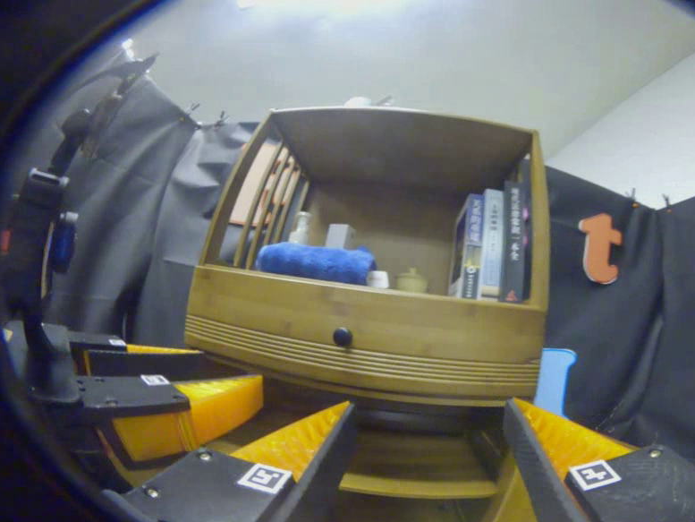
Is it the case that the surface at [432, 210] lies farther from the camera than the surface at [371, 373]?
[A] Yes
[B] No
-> [A]
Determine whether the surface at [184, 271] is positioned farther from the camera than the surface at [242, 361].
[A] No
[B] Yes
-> [B]
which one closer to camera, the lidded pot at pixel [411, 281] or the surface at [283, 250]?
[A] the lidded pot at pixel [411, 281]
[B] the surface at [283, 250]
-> [B]
